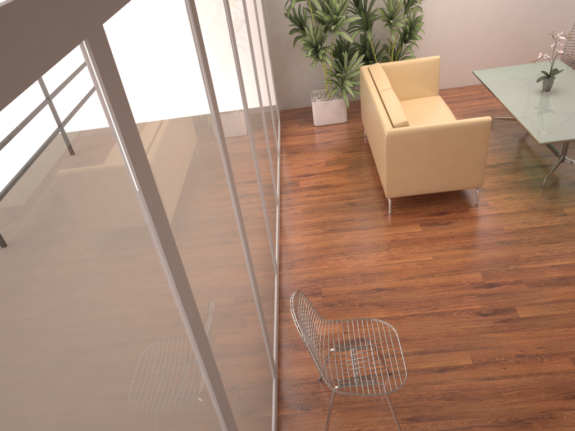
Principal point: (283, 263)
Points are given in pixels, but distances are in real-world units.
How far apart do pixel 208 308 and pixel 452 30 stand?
6041mm

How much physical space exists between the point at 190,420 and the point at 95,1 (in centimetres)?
98

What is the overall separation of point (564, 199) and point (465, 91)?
2764 mm

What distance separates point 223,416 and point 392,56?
5.43 metres

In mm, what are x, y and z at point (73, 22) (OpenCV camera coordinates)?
(-360, -412, 848)

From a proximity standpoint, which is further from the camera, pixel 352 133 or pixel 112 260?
pixel 352 133

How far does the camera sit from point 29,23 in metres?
0.71

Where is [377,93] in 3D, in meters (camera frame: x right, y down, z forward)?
(0.90, -1.63, 4.76)

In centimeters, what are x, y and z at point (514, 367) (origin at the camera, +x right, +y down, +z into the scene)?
(142, 65, 307)

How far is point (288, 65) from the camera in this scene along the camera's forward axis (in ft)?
21.3

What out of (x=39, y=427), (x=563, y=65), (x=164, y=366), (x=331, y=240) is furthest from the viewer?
(x=563, y=65)

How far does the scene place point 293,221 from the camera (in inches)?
184

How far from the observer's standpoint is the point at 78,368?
0.76 meters

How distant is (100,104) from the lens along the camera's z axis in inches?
37.1

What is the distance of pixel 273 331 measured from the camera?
3325mm

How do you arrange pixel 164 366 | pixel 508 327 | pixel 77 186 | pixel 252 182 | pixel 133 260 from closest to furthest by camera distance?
pixel 77 186
pixel 133 260
pixel 164 366
pixel 252 182
pixel 508 327

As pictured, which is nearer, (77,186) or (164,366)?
(77,186)

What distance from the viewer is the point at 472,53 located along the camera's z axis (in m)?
6.41

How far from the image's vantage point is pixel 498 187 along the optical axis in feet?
15.3

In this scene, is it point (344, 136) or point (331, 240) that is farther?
point (344, 136)

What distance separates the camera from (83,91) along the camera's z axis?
87 centimetres

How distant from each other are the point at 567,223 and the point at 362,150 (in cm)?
231

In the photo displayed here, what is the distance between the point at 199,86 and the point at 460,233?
2991 mm
